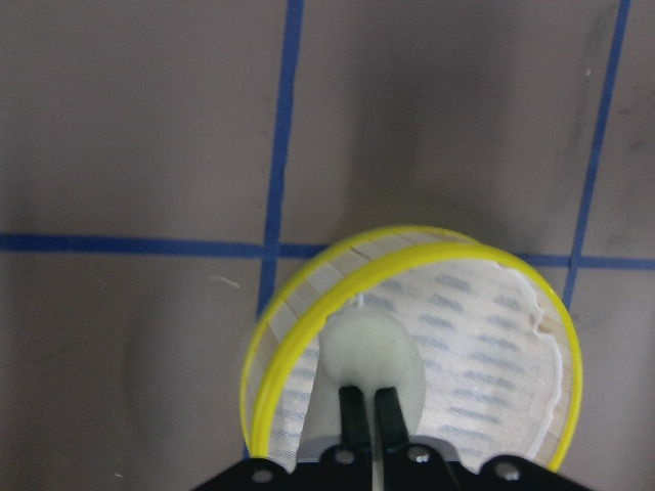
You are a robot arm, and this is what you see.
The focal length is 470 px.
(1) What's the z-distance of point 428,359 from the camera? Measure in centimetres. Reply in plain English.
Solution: The depth is 31.7 centimetres.
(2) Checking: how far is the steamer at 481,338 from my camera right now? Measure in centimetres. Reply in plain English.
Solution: It's 32.2 centimetres away.
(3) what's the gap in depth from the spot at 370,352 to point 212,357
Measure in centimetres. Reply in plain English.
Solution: 15.3 centimetres farther.
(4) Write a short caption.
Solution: A robot gripper reaches into a round container on a tiled surface.
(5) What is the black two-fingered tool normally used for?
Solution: Gripping and picking up objects
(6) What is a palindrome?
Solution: A palindrome is a word or phrase that reads the same forwards and backwards.
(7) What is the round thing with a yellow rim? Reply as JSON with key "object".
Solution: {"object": "basket"}
